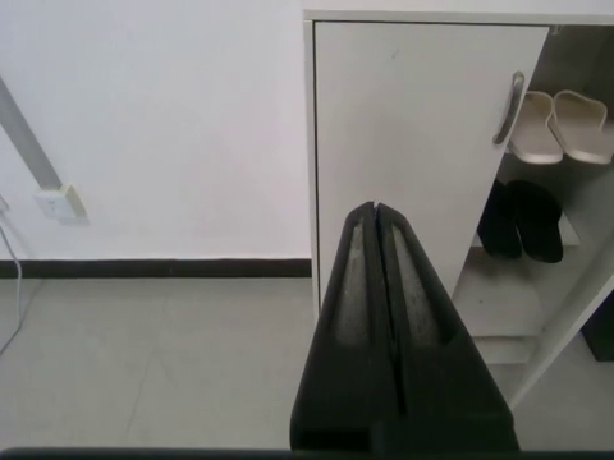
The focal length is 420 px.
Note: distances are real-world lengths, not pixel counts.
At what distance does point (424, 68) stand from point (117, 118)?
0.616 metres

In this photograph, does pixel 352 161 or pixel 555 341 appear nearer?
pixel 352 161

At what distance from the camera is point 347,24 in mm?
409

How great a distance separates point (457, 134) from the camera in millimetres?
504

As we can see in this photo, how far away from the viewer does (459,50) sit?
0.430 m

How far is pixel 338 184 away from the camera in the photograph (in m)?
0.554

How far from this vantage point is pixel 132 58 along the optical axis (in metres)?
0.745

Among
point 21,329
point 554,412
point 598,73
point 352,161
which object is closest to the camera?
point 352,161

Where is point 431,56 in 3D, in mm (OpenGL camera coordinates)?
(131, 182, -434)

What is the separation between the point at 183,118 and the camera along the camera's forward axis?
820 mm

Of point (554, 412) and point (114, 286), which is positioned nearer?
point (554, 412)

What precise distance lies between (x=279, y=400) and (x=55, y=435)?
456mm

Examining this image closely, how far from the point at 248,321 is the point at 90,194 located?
0.457 m

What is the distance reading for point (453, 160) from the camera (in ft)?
1.744

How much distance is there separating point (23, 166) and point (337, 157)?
28.94 inches

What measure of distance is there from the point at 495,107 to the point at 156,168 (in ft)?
2.232

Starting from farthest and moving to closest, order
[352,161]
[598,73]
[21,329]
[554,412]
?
[21,329]
[554,412]
[598,73]
[352,161]

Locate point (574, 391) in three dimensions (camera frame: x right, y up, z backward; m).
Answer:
(0.608, -0.368, -0.899)

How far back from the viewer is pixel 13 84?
789 millimetres

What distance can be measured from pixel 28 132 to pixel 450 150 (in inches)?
31.15

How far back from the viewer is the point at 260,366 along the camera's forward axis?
0.970 meters

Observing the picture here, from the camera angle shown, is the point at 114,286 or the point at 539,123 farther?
the point at 114,286

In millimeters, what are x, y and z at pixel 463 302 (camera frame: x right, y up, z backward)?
(341, -157, -889)
